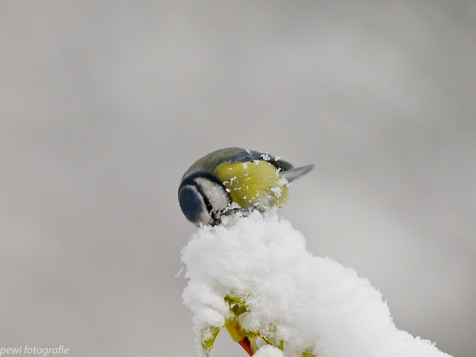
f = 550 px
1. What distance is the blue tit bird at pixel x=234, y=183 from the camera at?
Its depth is about 32 centimetres.
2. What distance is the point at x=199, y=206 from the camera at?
Its depth is about 29 centimetres.
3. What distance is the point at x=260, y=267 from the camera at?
Its depth is about 15 centimetres.
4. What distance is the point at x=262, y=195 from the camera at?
Its depth is about 30 centimetres.
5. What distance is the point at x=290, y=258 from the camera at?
Its depth is about 15 centimetres.
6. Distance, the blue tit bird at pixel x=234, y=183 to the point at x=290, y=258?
Approximately 17 centimetres.
